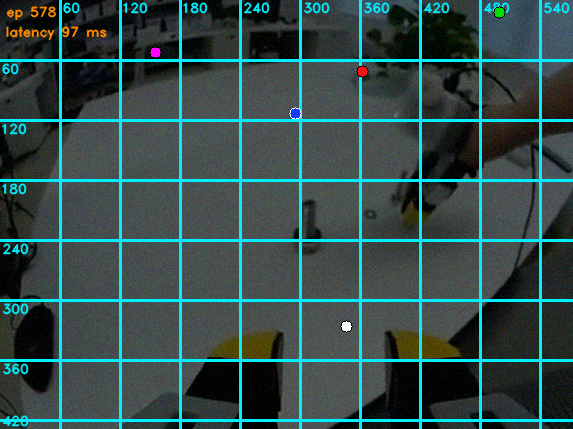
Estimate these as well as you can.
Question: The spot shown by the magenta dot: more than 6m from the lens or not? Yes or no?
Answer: no

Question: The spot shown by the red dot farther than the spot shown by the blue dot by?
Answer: approx. 0.406m

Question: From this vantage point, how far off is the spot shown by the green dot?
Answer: approx. 1.501m

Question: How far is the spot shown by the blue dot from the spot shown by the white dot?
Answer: approx. 0.567m

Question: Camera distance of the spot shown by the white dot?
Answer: approx. 0.283m

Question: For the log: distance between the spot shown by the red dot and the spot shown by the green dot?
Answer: approx. 1.891m

